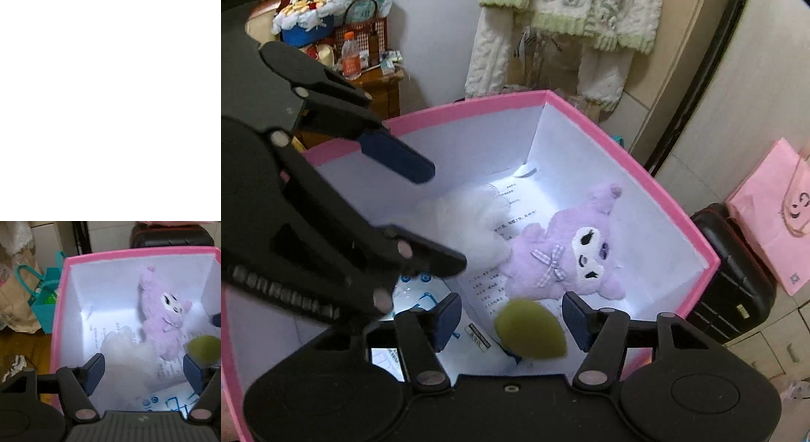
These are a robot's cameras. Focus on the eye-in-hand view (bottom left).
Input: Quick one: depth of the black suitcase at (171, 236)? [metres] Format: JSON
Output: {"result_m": 0.684}
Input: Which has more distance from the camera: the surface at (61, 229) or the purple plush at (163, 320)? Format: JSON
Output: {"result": "surface at (61, 229)"}
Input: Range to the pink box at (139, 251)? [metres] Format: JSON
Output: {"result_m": 0.225}
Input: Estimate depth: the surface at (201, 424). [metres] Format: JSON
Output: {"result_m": 0.055}
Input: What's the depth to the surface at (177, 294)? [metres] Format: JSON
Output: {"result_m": 0.277}
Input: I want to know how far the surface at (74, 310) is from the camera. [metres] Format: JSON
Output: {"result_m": 0.241}
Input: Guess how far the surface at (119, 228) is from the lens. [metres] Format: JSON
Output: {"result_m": 0.821}
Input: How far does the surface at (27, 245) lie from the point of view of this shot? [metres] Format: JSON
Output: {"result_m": 0.876}
